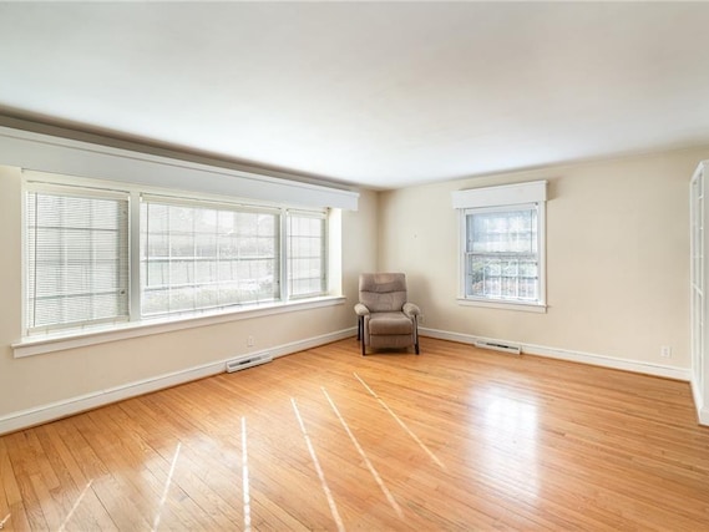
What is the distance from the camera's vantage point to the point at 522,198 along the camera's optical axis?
451 centimetres

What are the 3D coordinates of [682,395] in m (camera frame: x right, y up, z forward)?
(3.00, -1.19, 3.28)

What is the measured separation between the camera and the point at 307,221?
517 cm

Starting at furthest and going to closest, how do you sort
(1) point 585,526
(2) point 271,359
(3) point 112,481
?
(2) point 271,359 > (3) point 112,481 > (1) point 585,526

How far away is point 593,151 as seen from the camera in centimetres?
366

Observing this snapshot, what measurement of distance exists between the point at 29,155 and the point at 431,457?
3614 mm

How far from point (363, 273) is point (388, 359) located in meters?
1.60

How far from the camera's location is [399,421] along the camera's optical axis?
2784 millimetres

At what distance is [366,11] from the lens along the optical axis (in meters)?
1.49

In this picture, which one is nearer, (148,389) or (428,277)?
(148,389)

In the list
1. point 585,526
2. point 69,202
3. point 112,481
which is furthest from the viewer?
point 69,202

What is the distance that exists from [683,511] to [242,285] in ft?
13.5

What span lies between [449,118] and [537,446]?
2.45m

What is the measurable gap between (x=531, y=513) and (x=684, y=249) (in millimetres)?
3353

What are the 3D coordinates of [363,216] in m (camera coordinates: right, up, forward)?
(0.14, 0.81, 5.72)

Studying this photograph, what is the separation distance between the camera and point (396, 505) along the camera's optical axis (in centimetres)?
186

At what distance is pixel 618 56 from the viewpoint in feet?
6.14

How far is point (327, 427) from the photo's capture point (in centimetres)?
270

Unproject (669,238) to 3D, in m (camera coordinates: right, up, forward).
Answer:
(3.24, 0.28, 3.69)

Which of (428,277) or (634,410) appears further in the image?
(428,277)

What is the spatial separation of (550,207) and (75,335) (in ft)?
16.8

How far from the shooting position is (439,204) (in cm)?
531

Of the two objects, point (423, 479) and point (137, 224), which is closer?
point (423, 479)
